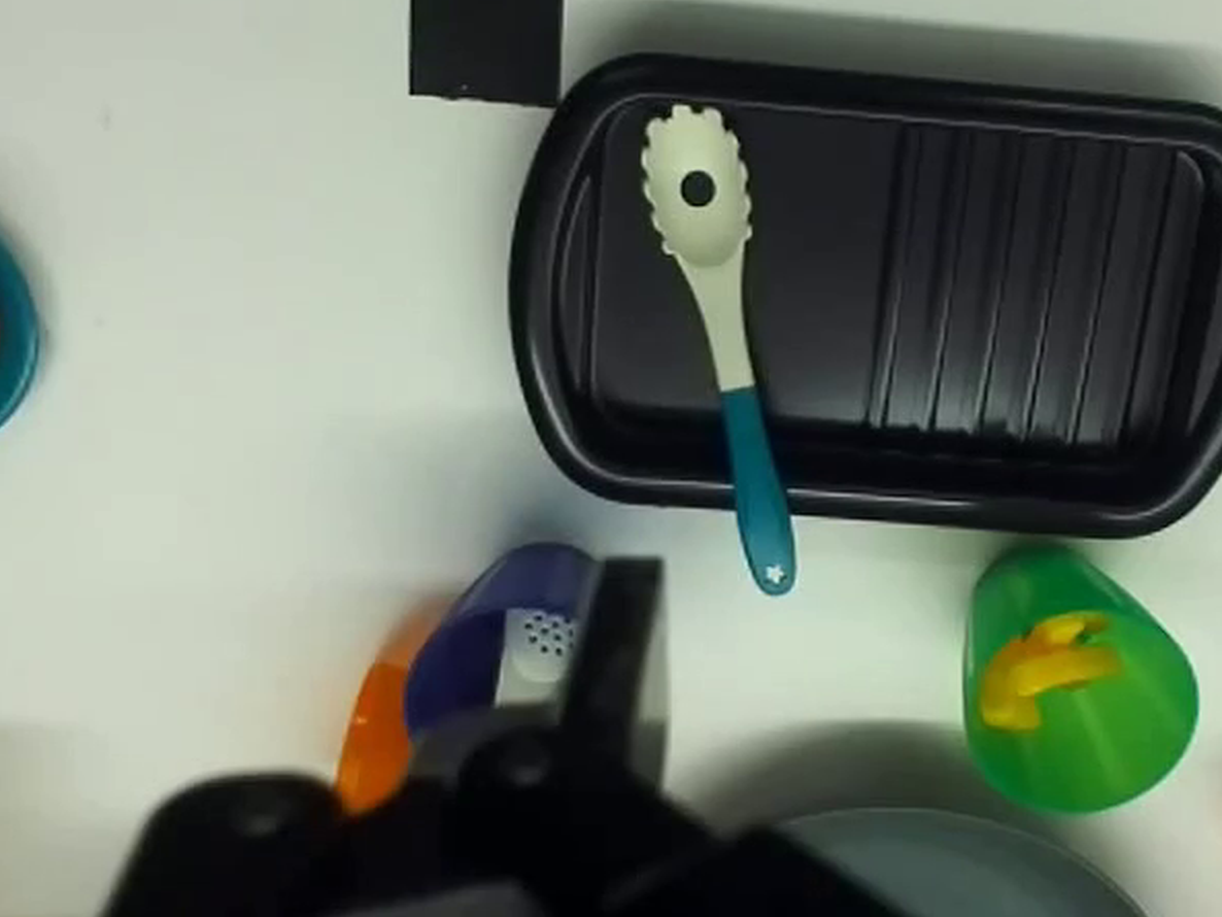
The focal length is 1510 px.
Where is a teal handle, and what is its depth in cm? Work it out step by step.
Pixel: (747, 439)
Edge pixels: (745, 388), (774, 594)
Size in pixels = √((774 - 745)² + (594 - 388)²) = 208 px
Actual size ≈ 7.2 cm
Distance from the camera = focal length · actual size / size in pixels = 1510 · 7.2 / 208 = 52.3 cm
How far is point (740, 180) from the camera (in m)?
0.51
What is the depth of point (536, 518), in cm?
55.6
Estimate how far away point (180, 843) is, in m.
0.10
